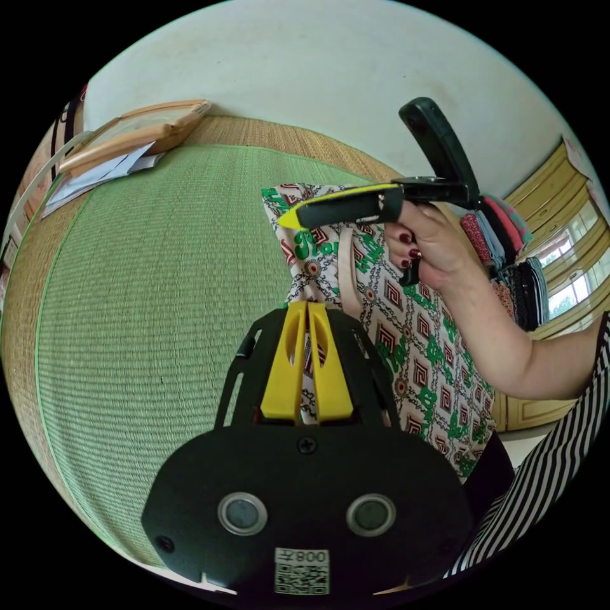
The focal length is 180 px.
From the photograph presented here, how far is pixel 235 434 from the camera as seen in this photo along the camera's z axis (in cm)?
4.8

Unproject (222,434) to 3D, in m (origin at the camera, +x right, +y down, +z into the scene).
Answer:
(-0.029, 0.041, 0.048)

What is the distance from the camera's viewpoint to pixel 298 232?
22.9 centimetres

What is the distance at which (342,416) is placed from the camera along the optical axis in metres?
0.062

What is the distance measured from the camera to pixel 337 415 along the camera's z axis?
0.062m

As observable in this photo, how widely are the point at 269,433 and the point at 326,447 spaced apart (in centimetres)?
1.9

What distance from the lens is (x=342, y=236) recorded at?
25.9cm

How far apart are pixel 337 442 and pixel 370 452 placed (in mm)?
11

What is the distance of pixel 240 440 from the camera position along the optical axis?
47 mm

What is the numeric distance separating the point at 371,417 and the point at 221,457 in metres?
0.055

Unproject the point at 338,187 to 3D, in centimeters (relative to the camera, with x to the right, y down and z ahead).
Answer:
(6.4, -25.4, 31.1)

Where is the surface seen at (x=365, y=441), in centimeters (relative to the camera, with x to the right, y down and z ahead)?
(1.8, 4.2, 4.7)

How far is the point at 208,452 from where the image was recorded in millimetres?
42

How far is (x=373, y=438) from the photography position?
47mm

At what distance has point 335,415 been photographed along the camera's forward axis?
62mm

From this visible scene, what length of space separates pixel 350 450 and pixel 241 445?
35mm

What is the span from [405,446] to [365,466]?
0.051 ft

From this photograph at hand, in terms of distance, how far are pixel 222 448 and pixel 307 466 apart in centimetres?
2.8
